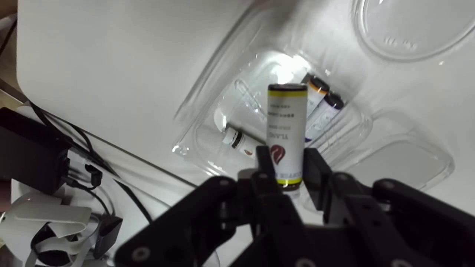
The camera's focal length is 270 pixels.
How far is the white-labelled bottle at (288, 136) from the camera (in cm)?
16.3
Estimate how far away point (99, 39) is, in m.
0.327
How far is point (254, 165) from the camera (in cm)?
40.8
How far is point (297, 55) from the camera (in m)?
0.300
